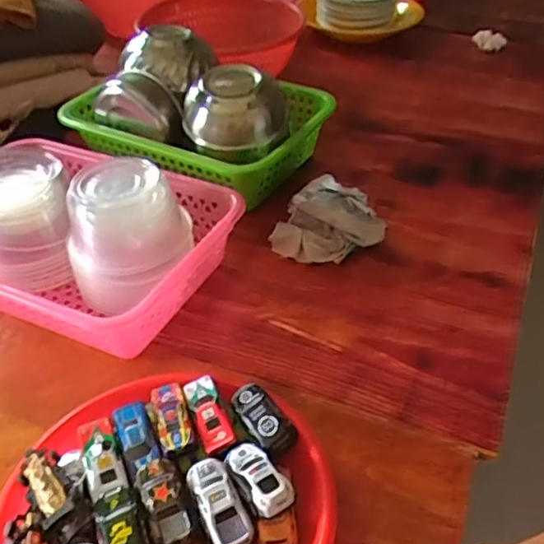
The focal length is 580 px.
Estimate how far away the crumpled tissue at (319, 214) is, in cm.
62.9
